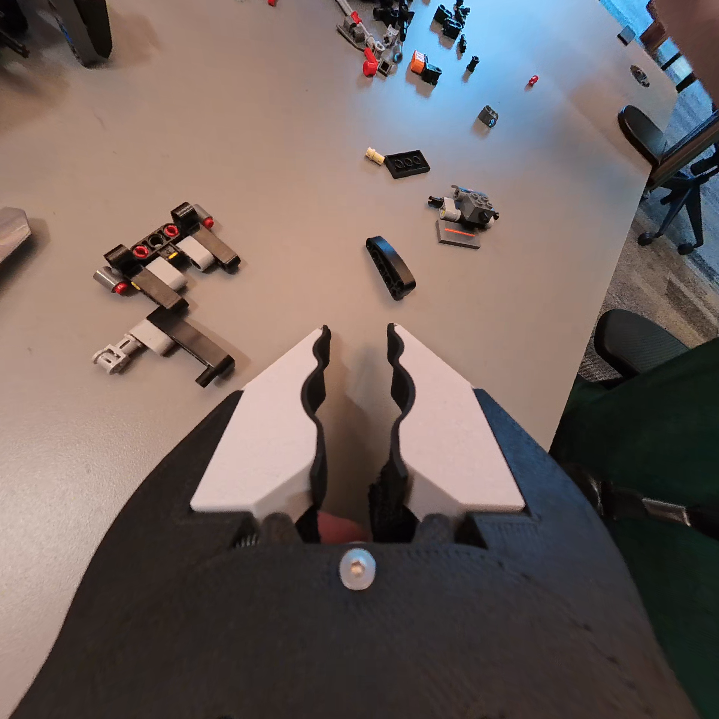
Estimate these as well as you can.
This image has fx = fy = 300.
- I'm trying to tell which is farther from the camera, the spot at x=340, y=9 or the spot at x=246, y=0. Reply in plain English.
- The spot at x=340, y=9 is deeper.
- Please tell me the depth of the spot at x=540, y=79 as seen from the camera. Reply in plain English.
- Close to 30.1 cm.
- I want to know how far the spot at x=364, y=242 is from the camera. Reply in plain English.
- That's 17.9 cm.
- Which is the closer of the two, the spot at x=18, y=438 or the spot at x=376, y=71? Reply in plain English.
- The spot at x=18, y=438 sits closer.
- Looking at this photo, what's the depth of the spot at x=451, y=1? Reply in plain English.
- Around 28.3 cm.
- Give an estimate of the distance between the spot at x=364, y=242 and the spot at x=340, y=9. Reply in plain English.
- About 20.0 cm apart.
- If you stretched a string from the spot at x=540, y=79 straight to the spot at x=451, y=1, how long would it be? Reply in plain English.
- Just about 11.2 cm.
